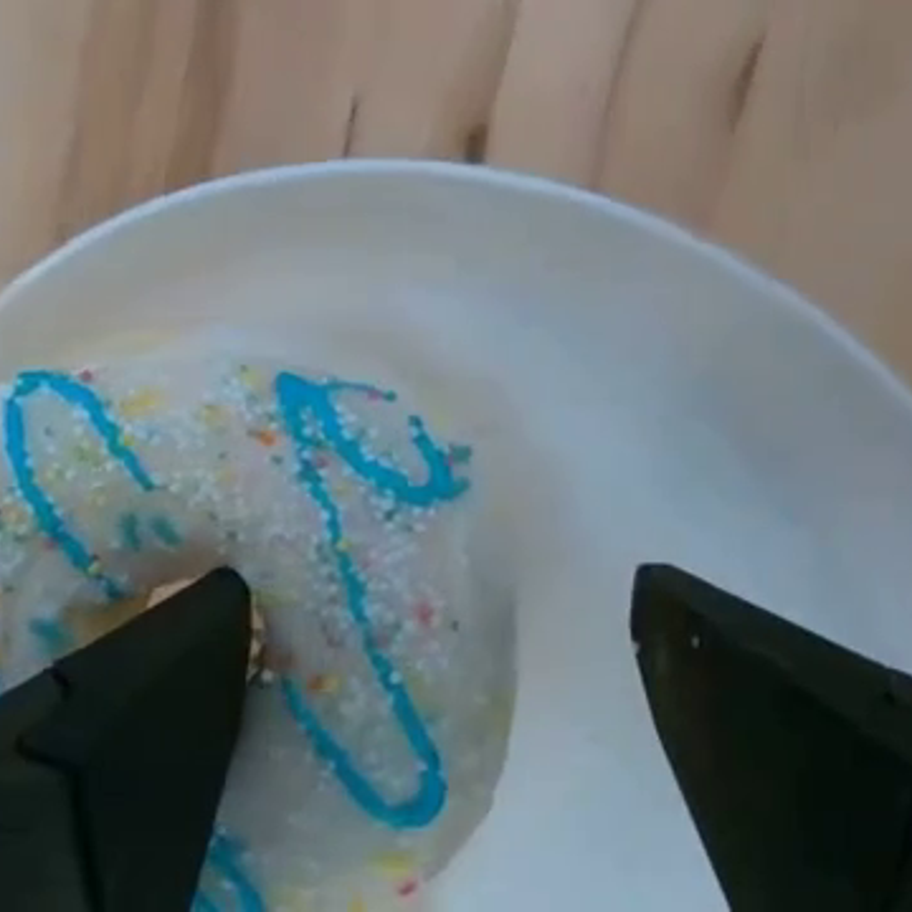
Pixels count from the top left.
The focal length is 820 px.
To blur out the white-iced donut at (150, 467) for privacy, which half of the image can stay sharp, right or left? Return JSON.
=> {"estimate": "right"}
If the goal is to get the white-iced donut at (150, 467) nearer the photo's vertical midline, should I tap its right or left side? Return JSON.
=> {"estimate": "left"}
